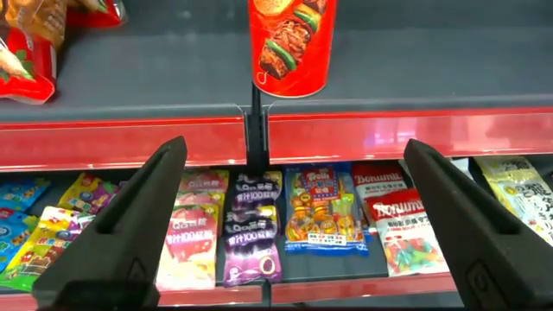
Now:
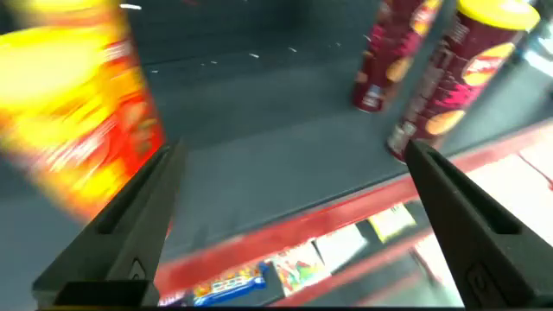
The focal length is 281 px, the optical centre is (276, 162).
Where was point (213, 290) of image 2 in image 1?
[308, 239]
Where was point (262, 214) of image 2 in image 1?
[450, 90]
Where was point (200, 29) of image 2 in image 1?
out of view
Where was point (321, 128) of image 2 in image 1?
[529, 34]
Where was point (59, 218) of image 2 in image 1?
[206, 51]
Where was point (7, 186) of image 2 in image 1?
[165, 23]
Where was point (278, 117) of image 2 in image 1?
[461, 20]
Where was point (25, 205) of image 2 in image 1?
[177, 37]
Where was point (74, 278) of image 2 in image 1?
on the gripper
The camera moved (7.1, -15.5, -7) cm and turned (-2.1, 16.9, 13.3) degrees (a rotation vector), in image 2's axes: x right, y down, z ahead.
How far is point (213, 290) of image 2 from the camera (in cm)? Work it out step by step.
In image 1: (308, 239)
Lens distortion: small
Without the rotation = (308, 239) rotated by (2.1, -16.9, -13.3) degrees = (241, 228)
Parallax in y = 228 - 290 = -62 px
Pixels from centre = 228 - 162 = 66 px
Depth = (focal length * move down - pixels from centre * move ahead) / parallax = (281 * (-15.5) - 66 * (-7)) / (-62) = (-4355.5 - (-462)) / (-62) = -3893.5 / (-62) = 62.8 cm
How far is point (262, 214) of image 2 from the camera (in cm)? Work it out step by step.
In image 1: (450, 90)
Lens distortion: small
Without the rotation = (450, 90) rotated by (2.1, -16.9, -13.3) degrees = (333, 62)
Parallax in y = 62 - 214 = -152 px
Pixels from centre = 62 - 162 = -100 px
Depth = (focal length * move down - pixels from centre * move ahead) / parallax = (281 * (-15.5) - (-100) * (-7)) / (-152) = (-4355.5 - 700) / (-152) = -5055.5 / (-152) = 33.3 cm
